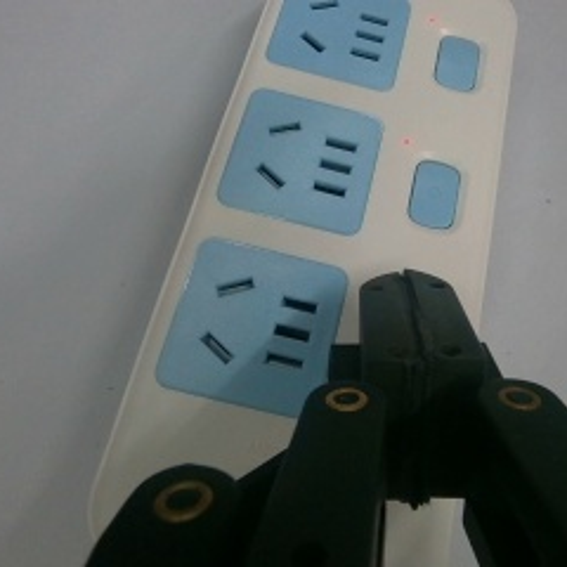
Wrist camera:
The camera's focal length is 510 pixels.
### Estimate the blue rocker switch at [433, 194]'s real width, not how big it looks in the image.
1.1 cm

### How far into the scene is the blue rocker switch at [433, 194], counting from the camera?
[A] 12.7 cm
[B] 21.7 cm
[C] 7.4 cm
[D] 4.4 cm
[A]

